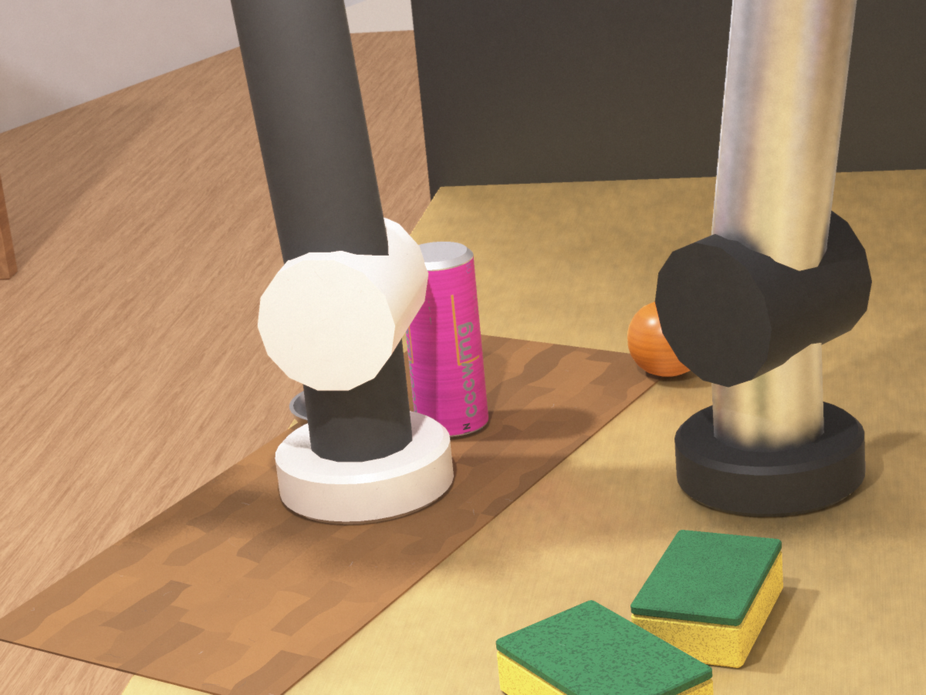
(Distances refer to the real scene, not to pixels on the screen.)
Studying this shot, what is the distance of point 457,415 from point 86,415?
1.946 metres

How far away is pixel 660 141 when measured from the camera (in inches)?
78.01

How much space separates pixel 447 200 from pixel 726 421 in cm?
74.6

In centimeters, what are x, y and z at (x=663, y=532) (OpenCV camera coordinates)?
(12.7, 11.7, 127.3)

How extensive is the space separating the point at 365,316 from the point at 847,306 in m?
0.306

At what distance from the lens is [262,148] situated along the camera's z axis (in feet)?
4.184

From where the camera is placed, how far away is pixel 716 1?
1.921m

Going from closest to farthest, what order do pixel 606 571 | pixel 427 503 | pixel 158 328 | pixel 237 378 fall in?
1. pixel 606 571
2. pixel 427 503
3. pixel 237 378
4. pixel 158 328

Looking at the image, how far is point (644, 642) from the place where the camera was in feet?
3.546

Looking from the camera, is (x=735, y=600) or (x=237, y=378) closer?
(x=735, y=600)

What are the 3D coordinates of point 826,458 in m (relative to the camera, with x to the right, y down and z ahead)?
(0.230, 0.070, 1.273)

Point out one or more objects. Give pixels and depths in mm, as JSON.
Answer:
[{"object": "can", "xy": [448, 344], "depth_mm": 1405}]

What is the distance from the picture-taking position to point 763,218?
122.5 centimetres

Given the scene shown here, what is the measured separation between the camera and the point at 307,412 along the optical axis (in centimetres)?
134.0

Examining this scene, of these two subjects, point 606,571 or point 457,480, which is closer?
point 606,571

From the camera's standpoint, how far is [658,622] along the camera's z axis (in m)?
1.116

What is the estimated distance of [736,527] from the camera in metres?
1.270

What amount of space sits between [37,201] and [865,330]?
10.514ft
